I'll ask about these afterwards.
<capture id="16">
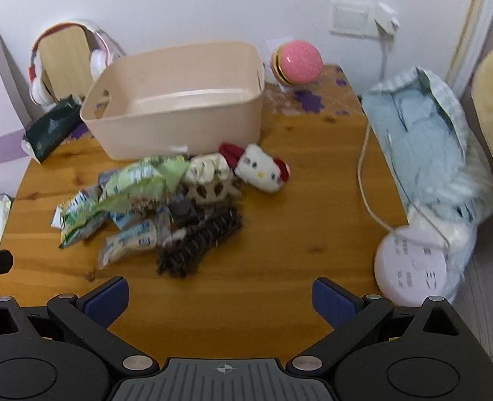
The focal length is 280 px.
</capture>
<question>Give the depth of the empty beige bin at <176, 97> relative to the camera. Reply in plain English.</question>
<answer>Close to 56.8 centimeters.</answer>
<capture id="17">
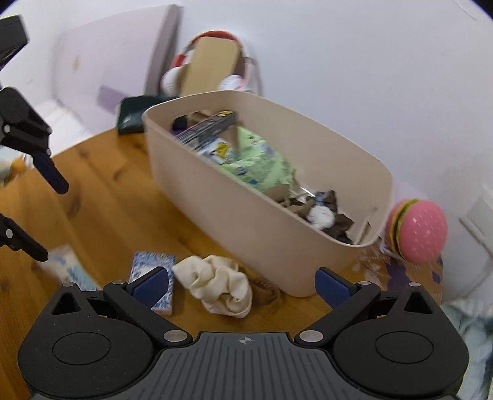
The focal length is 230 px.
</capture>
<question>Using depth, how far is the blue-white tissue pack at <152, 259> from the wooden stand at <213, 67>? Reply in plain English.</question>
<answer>That's roughly 42.3 centimeters.</answer>
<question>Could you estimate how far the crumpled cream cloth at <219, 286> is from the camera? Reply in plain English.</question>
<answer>19.9 centimeters.</answer>
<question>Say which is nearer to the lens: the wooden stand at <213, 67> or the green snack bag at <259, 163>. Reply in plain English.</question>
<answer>It looks like the green snack bag is nearer.</answer>
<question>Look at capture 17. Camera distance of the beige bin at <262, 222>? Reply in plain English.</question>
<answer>Roughly 19.4 centimeters from the viewpoint.</answer>
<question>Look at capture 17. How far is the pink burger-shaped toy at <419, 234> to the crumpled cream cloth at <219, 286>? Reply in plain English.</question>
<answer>Approximately 26.3 centimeters.</answer>
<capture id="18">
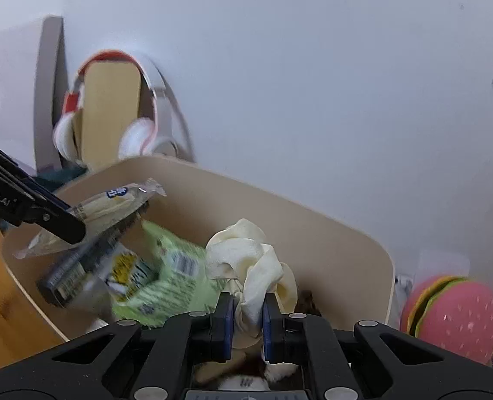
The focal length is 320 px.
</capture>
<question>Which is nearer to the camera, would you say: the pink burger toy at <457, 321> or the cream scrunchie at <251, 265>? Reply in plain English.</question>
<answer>The closer one is the cream scrunchie.</answer>
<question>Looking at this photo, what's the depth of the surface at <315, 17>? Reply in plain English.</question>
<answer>Looks like 29.4 centimeters.</answer>
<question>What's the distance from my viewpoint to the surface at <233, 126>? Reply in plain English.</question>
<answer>The camera is 40.7 centimeters from the surface at <233, 126>.</answer>
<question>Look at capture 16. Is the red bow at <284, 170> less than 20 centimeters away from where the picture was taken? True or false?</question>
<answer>False.</answer>
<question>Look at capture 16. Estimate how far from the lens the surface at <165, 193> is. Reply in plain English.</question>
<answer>Somewhere near 37.2 centimeters.</answer>
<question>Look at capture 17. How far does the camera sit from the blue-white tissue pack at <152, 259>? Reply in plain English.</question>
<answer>Roughly 22.8 centimeters from the viewpoint.</answer>
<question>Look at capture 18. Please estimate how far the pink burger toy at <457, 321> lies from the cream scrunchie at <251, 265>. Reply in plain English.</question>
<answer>Close to 19.7 centimeters.</answer>
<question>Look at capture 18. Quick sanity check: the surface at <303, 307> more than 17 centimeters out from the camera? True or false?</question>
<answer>True.</answer>
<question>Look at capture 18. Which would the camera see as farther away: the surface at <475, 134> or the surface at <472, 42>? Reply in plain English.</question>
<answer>My answer is the surface at <475, 134>.</answer>
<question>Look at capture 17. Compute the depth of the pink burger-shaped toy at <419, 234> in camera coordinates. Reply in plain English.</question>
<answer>24.3 centimeters.</answer>
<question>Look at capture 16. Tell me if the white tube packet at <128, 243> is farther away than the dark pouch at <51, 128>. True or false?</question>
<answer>False.</answer>
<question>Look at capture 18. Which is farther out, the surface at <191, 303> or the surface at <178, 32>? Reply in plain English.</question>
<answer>That would be the surface at <178, 32>.</answer>
